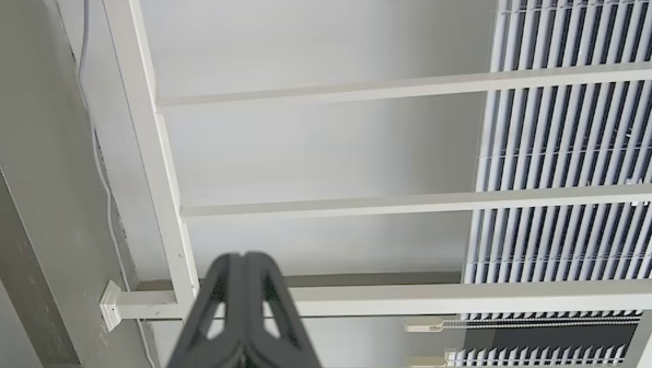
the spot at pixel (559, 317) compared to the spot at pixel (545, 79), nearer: The spot at pixel (545, 79)
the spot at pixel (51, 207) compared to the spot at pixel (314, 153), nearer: The spot at pixel (51, 207)
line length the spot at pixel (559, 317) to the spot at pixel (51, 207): 945mm
